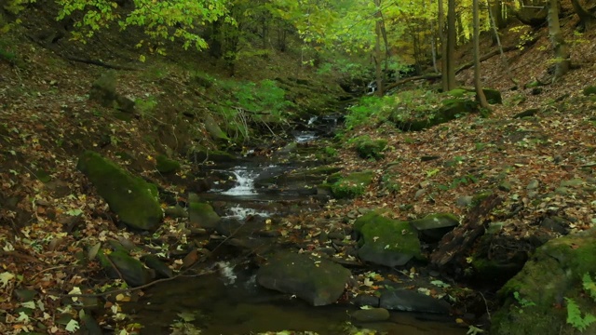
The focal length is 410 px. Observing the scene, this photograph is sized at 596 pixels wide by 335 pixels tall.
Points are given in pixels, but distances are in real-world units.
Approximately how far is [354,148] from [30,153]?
31.1 ft

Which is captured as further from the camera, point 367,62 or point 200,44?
point 367,62

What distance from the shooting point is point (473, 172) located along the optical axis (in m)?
8.87

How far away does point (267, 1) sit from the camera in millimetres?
17828

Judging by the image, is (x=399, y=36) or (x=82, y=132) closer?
(x=82, y=132)

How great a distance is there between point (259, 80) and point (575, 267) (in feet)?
64.9

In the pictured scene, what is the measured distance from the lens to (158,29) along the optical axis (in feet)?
31.2

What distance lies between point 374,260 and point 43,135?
25.0 feet

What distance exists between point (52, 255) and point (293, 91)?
62.5ft

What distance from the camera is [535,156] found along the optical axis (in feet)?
28.3

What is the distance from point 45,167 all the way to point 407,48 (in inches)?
1236

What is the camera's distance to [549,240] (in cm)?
565

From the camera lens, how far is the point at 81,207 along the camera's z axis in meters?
7.92

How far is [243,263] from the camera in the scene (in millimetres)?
7746

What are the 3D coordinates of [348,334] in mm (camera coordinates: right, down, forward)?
(675, 2225, 5426)

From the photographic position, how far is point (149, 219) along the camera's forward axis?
8531 millimetres

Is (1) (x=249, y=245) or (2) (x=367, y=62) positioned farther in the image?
(2) (x=367, y=62)

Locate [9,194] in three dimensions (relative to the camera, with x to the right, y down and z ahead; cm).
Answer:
(-494, 46, 699)

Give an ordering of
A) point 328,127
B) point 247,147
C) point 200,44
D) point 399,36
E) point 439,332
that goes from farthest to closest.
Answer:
point 399,36, point 328,127, point 247,147, point 200,44, point 439,332

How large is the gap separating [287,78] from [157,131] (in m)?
14.9

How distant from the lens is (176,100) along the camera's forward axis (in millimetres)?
14875

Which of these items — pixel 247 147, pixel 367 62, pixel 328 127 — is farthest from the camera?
pixel 367 62

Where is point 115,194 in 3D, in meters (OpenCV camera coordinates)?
(-3.84, 0.56, 8.55)
